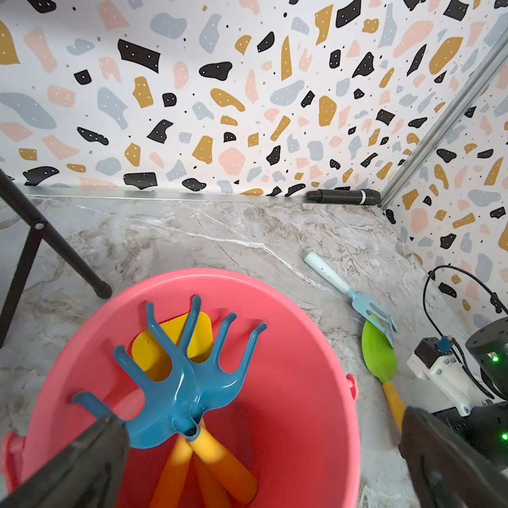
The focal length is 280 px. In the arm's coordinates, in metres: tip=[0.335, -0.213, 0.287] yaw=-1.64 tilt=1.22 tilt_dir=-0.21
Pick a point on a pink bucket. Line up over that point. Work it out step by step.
Pink bucket: pixel (288, 427)
Where the gripper would land: (173, 495)
Offset right in the picture ≈ 0.095 m
Offset up in the picture ≈ 0.049 m
Picture right, in the arm's axes = (cos(yaw), sin(yaw)) = (cos(-1.64), sin(-1.64)) = (-0.069, -0.998)
Picture up, in the arm's axes = (-sin(yaw), cos(yaw)) = (0.998, -0.069)
Move = offset right × picture right + offset up × picture up = 0.095 × (-0.069, -0.998) + 0.049 × (0.998, -0.069) = (0.042, -0.098) m
New position = tip + move = (0.335, -0.213) + (0.042, -0.098) = (0.377, -0.311) m
Distance to move = √(0.042² + (-0.098)²) = 0.107 m
Lined up to begin with (within 0.02 m)? 0.107 ≥ 0.02, so no
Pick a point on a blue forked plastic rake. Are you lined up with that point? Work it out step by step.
Blue forked plastic rake: pixel (197, 388)
Where the gripper would land: (173, 495)
Offset right in the picture ≈ 0.000 m
Offset up in the picture ≈ 0.069 m
Picture right, in the arm's axes = (cos(yaw), sin(yaw)) = (cos(-1.64), sin(-1.64)) = (-0.069, -0.998)
Picture up, in the arm's axes = (-sin(yaw), cos(yaw)) = (0.998, -0.069)
Move = offset right × picture right + offset up × picture up = 0.000 × (-0.069, -0.998) + 0.069 × (0.998, -0.069) = (0.069, -0.005) m
New position = tip + move = (0.335, -0.213) + (0.069, -0.005) = (0.404, -0.218) m
Distance to move = √(0.069² + (-0.005)²) = 0.069 m
Lined up (within 0.02 m)? 0.069 ≥ 0.02, so no
